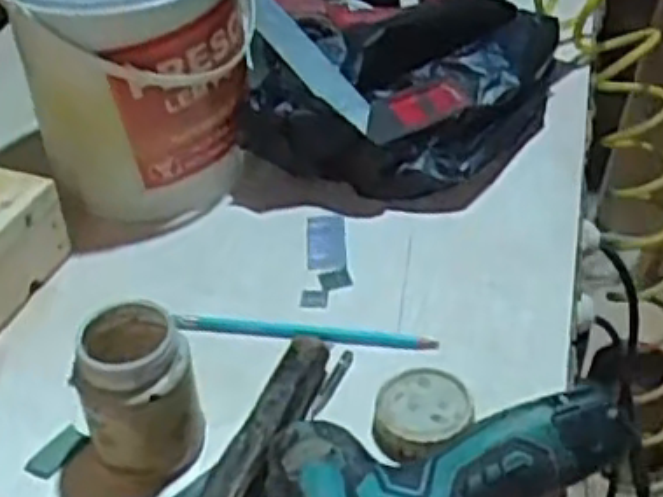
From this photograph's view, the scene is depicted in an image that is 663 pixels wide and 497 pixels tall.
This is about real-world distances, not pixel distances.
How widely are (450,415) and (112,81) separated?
0.33m

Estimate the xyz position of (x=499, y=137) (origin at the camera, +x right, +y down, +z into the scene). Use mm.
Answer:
(137, -91, 829)

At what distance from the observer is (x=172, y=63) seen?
72.7 centimetres

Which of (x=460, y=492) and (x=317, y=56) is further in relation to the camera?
(x=317, y=56)

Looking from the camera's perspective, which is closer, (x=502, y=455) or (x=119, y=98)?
(x=502, y=455)

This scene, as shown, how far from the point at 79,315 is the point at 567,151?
1.410 ft

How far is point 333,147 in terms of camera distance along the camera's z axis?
2.582ft

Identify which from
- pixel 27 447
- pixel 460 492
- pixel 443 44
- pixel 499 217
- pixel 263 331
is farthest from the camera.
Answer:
pixel 443 44

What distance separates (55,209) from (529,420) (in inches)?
14.84

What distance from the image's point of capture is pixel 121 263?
0.77 m

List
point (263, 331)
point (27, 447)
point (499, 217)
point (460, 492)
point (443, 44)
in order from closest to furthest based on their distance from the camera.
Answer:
point (460, 492)
point (27, 447)
point (263, 331)
point (499, 217)
point (443, 44)

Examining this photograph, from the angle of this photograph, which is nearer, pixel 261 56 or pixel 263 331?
pixel 263 331

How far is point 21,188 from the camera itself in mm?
728

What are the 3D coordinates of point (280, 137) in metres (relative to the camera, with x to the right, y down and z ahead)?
(-0.040, -0.087, 0.796)

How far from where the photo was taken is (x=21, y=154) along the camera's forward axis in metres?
0.97

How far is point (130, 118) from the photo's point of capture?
75.0 cm

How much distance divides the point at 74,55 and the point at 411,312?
29.9 cm

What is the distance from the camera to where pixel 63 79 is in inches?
29.38

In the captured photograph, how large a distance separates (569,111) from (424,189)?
0.20m

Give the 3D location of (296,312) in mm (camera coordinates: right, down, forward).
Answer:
(-25, 46, 736)

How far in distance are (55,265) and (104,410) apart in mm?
209

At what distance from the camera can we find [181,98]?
2.468 ft

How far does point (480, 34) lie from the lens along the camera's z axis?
90.3 cm
